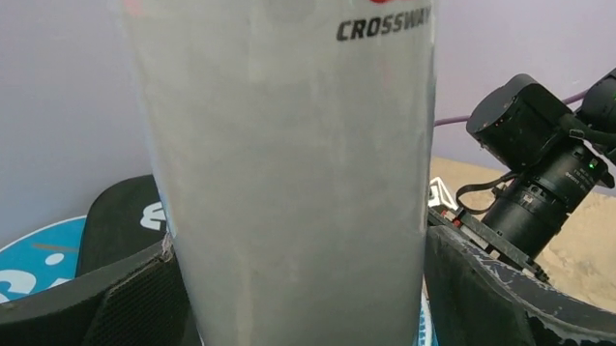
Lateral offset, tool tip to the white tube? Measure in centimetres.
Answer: left by 0.3 cm
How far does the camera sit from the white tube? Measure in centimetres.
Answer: around 6.7 cm
